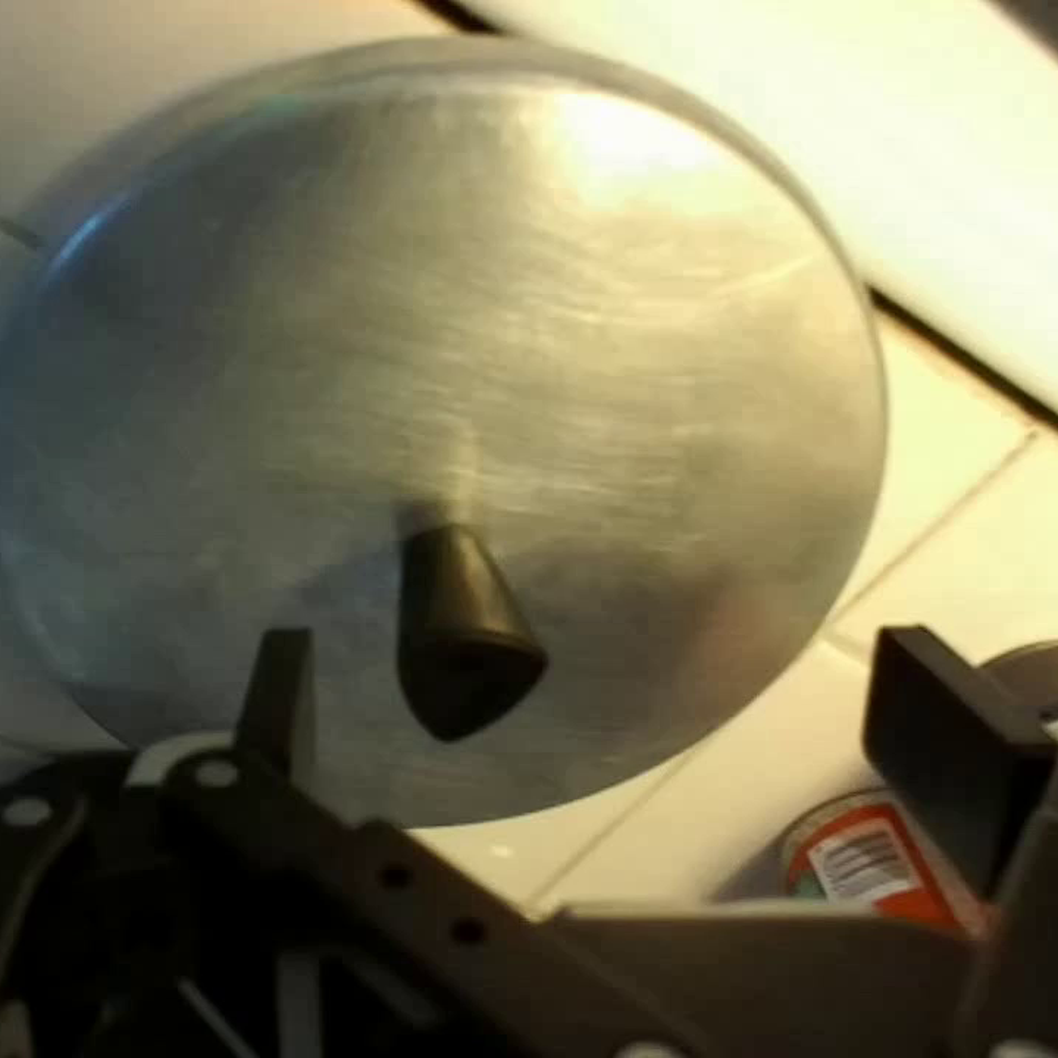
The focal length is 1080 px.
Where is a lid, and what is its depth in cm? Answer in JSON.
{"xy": [390, 368], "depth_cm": 16.1}
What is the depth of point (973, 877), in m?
0.14
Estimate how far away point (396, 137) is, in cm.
14.4
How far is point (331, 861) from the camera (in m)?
0.09
